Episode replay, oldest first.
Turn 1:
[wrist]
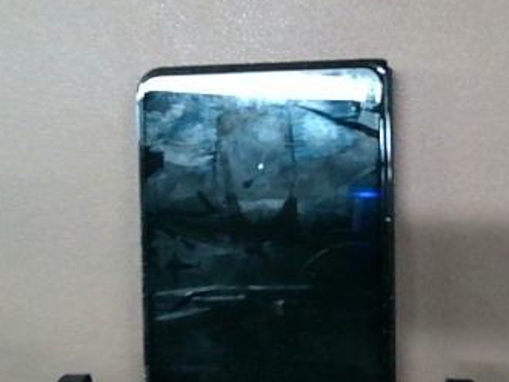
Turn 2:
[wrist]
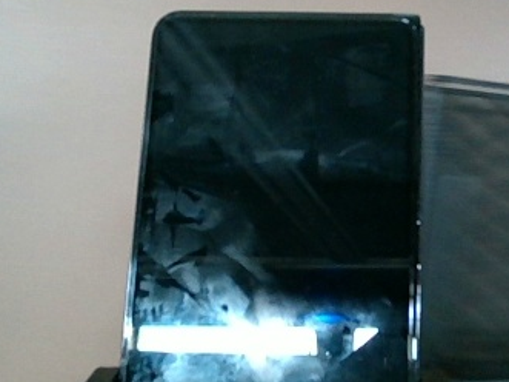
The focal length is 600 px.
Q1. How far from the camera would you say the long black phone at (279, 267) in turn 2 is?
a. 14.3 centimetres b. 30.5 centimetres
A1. a

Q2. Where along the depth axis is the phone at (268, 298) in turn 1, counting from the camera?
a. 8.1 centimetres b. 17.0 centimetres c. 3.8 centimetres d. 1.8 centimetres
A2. b

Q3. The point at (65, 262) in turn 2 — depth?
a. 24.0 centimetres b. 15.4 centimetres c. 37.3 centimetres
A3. c

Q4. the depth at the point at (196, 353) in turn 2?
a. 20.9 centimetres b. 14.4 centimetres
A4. b

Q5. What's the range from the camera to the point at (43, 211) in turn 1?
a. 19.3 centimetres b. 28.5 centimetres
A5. a

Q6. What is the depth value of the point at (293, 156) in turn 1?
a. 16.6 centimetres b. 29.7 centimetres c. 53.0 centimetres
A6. a

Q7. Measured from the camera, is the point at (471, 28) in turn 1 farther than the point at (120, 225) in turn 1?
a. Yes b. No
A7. b

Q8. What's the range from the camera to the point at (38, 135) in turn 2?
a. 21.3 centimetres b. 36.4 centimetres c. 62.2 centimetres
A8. b

